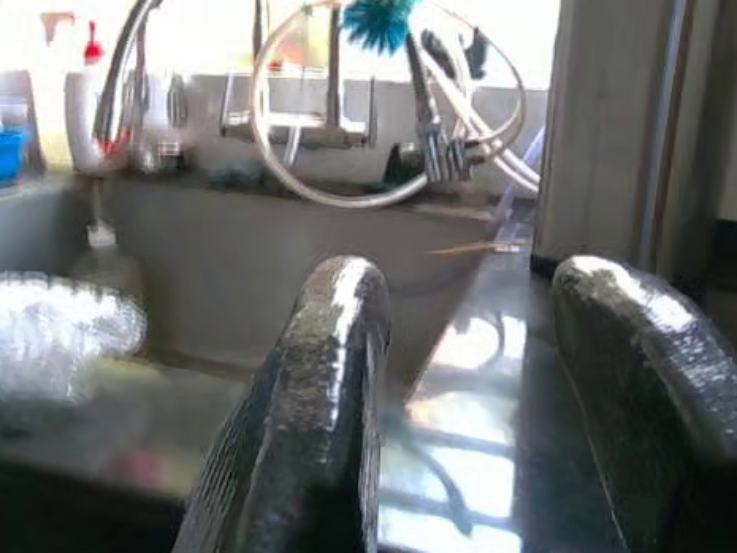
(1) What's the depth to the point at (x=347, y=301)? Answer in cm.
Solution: Approximately 8.1 cm.
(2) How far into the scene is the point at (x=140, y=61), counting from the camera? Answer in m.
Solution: Depth: 0.804 m.
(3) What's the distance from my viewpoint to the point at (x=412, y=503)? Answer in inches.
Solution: It's 9.0 in away.
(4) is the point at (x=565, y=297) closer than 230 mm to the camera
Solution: yes
